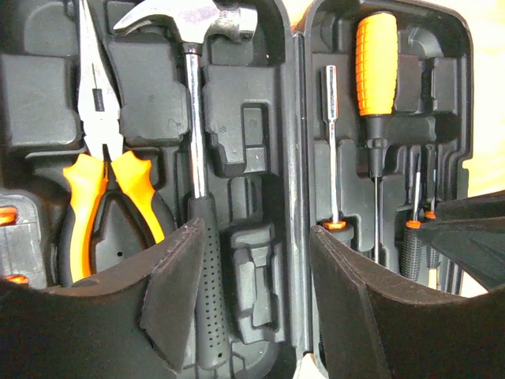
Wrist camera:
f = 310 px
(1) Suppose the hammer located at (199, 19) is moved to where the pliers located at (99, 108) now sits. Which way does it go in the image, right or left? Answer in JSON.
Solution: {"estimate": "left"}
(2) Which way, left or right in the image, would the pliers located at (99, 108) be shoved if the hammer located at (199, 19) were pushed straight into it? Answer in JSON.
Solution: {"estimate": "left"}
